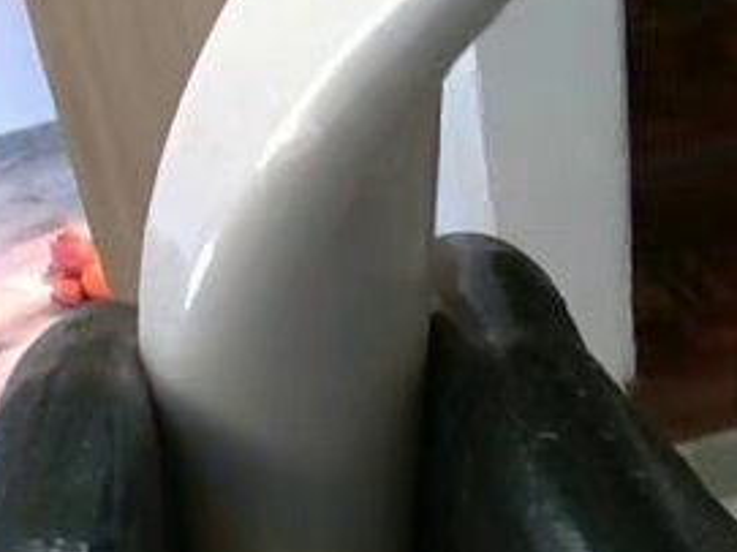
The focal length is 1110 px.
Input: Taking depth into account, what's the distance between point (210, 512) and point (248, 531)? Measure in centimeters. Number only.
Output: 0.3
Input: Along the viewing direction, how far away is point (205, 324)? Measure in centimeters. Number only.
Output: 7.2
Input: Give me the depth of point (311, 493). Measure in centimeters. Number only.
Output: 7.7
